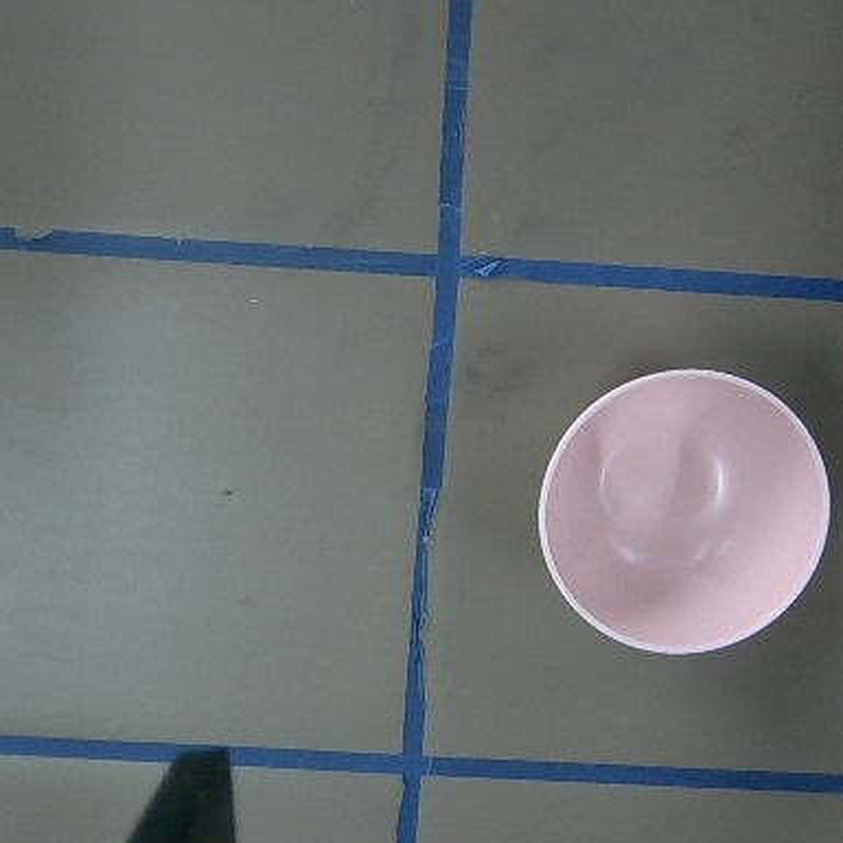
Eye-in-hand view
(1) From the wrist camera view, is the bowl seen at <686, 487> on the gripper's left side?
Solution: No
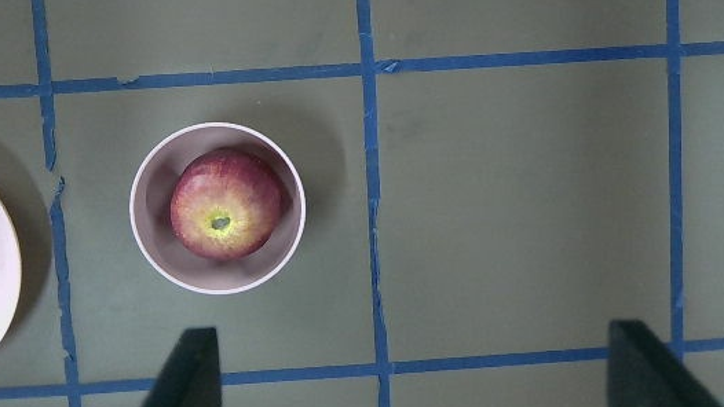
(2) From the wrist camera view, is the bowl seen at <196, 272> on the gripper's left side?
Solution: Yes
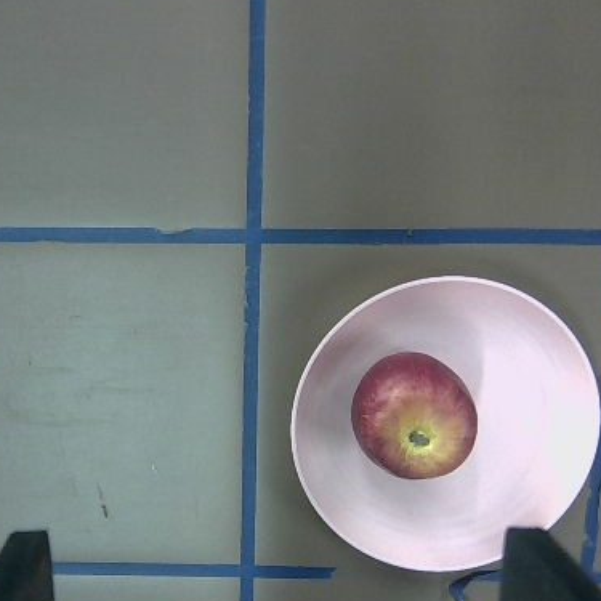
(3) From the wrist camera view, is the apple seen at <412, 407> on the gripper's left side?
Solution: No
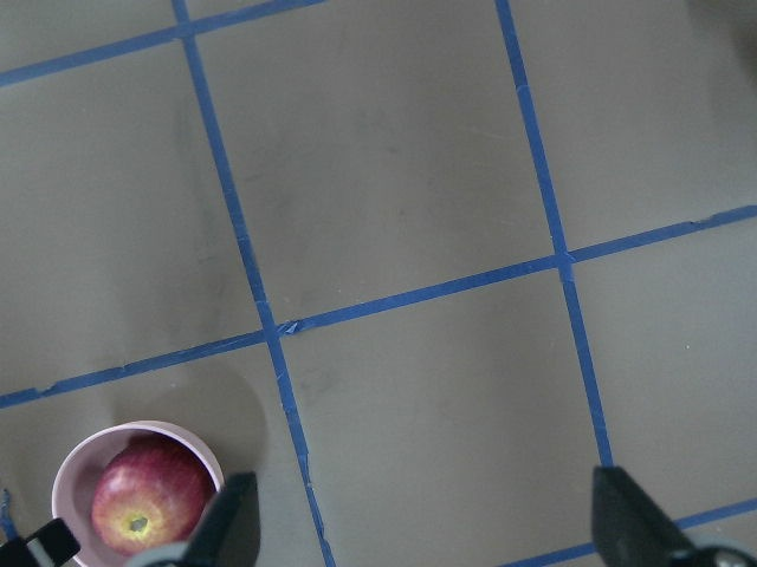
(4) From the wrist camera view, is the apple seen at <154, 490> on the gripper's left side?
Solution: Yes
